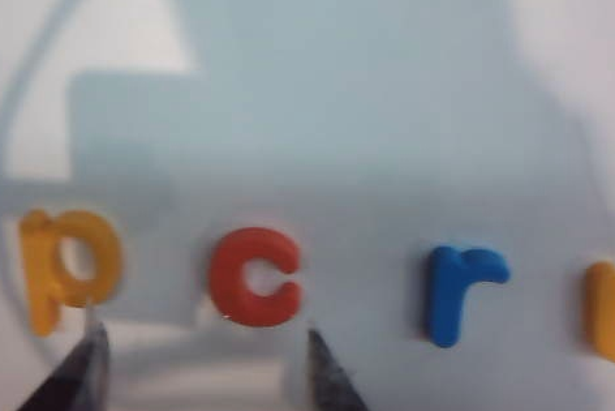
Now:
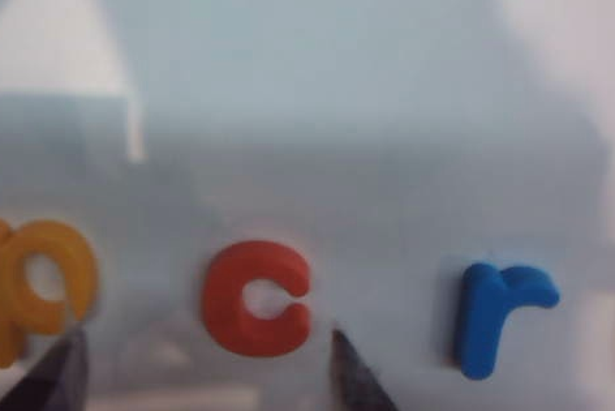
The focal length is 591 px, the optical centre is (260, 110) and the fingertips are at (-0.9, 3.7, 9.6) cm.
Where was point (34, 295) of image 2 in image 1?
[69, 274]
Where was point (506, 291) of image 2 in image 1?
[464, 270]
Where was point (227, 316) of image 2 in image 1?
[229, 291]
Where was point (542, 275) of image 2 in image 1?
[496, 257]
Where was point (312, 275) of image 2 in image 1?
[301, 256]
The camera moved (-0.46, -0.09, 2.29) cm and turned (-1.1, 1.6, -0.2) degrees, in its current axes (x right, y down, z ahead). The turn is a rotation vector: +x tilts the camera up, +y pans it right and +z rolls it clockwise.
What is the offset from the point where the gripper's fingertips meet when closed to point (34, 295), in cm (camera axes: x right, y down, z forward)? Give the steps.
Match in image 1: (69, 274)
Lens distortion: small
Without the rotation = (69, 274) rotated by (1.1, -1.6, 0.2) degrees = (51, 263)
Disparity in y = 263 − 295 = -32 px
Pixels from centre = 263 − 110 = 153 px
Depth = (focal length × move down − pixels from centre × move ahead) ÷ disparity = (591 × (-0.09) − 153 × 2.29) ÷ (-32) = (-53.19 − 350.37) ÷ (-32) = -403.56 ÷ (-32) = 12.6 cm
Right of the camera = (x − centre x) × depth ÷ focal length = (34 − 260) × 12.6 ÷ 591 = -4.8 cm
Down from the camera = (y − centre y) × depth ÷ focal length = (295 − 110) × 12.6 ÷ 591 = 3.9 cm
Offset = (right, down, depth) − fingertips = (-4.8, 3.9, 12.6) − (-0.9, 3.7, 9.6) = (-3.9, 0.2, 3.0) cm
Between the fingers? no
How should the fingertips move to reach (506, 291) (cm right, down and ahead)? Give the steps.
Match in image 1: (464, 270)
Lens distortion: small
Without the rotation = (464, 270) rotated by (1.1, -1.6, 0.2) degrees = (444, 257)
Disparity in x = 444 − 506 = -62 px
Pixels from centre = 444 − 260 = 184 px
Depth = (focal length × move right − pixels from centre × move ahead) ÷ disparity = (591 × (-0.46) − 184 × 2.29) ÷ (-62) = (-271.86 − 421.36) ÷ (-62) = -693.22 ÷ (-62) = 11.2 cm
Right of the camera = (x − centre x) × depth ÷ focal length = (506 − 260) × 11.2 ÷ 591 = 4.7 cm
Down from the camera = (y − centre y) × depth ÷ focal length = (291 − 110) × 11.2 ÷ 591 = 3.4 cm
Offset = (right, down, depth) − fingertips = (4.7, 3.4, 11.2) − (-0.9, 3.7, 9.6) = (5.6, -0.3, 1.6) cm
Between the fingers? no
